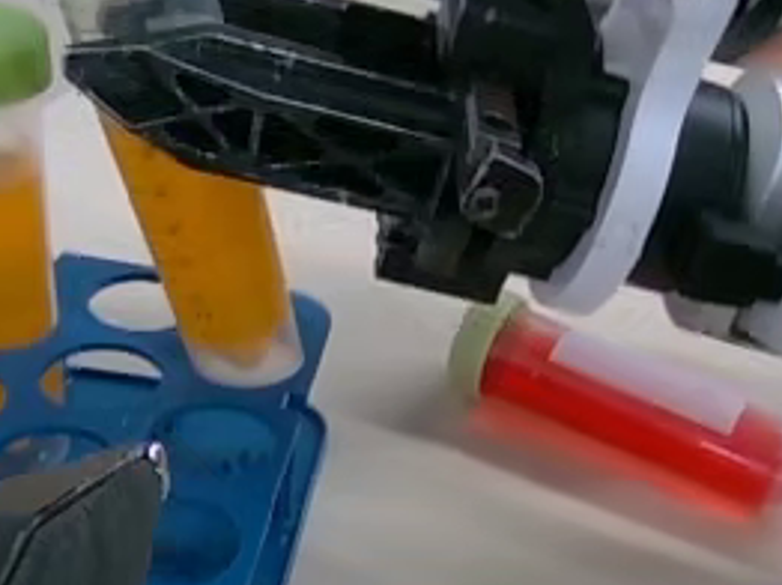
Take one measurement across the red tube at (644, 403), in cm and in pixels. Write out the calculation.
Physical size ≈ 2.9 cm
Endpoints: (623, 452), (663, 362)
Size in the image = √((663 - 623)² + (452 - 362)²) = 98 px
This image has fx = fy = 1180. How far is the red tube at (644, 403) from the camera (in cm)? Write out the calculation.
Distance from the camera = focal length · physical size / size in the image = 1180 · 2.9 / 98 = 34.9 cm
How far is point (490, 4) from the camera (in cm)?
22.9
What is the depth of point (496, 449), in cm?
35.4
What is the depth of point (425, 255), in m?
0.247
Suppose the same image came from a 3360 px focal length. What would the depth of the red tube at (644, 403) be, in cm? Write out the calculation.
Distance from the camera = focal length · physical size / size in the image = 3360 · 2.9 / 98 = 99.4 cm
